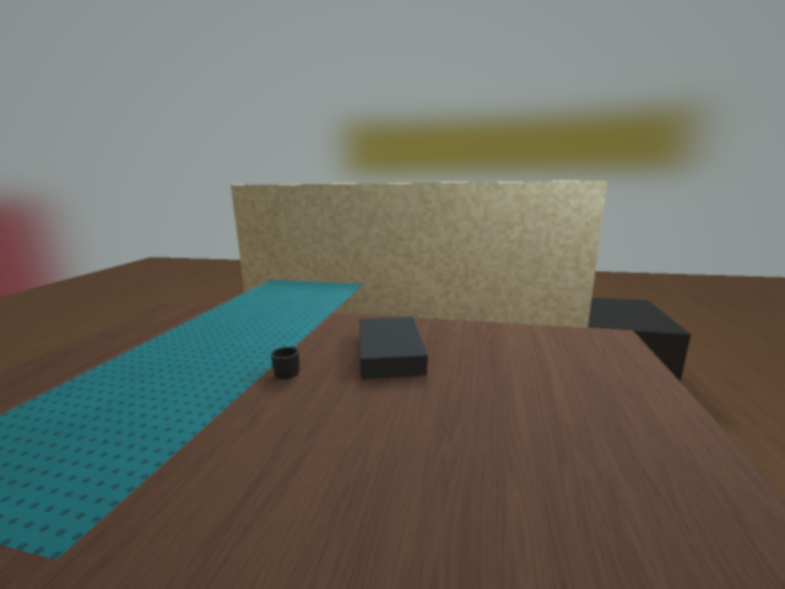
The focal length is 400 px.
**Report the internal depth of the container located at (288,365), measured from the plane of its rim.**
around 2.2 centimeters

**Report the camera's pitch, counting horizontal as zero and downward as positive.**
around 17 degrees

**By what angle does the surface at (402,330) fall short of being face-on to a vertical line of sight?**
around 0 degrees

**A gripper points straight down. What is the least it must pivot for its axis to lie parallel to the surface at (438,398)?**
around 90 degrees

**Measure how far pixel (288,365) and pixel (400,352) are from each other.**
around 13.5 centimeters

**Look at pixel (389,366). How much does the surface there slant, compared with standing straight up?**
around 0 degrees

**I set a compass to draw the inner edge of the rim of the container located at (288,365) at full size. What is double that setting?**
around 2.9 centimeters

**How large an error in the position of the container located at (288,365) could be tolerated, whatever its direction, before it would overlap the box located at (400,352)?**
around 7.5 centimeters

